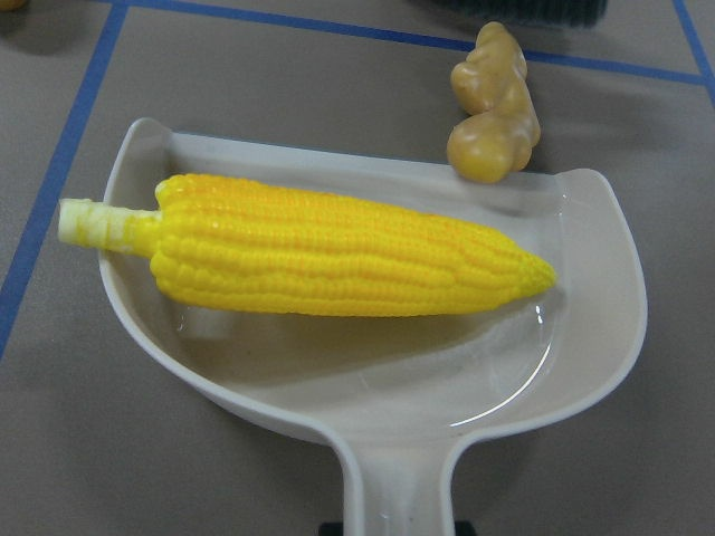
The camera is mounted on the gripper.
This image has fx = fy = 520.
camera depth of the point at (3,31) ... 11.6 in
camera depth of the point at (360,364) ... 9.0 in
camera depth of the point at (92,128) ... 10.7 in
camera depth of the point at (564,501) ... 8.6 in
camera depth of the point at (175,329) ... 8.9 in
